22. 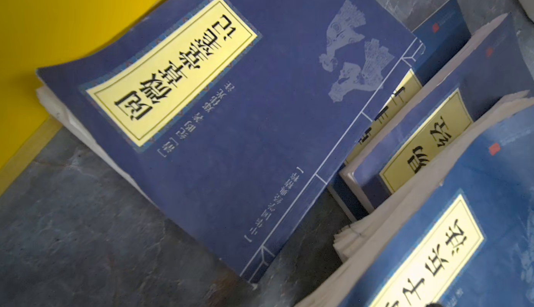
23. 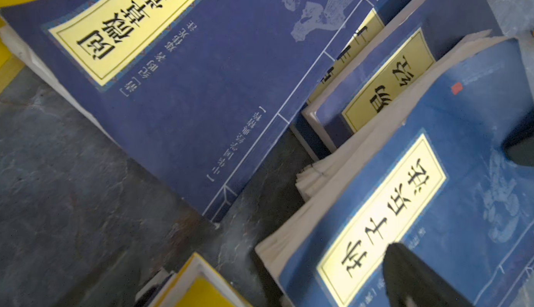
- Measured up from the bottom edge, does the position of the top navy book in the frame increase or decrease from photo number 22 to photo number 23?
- increase
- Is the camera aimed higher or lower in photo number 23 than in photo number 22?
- lower
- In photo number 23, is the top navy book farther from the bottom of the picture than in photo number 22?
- yes
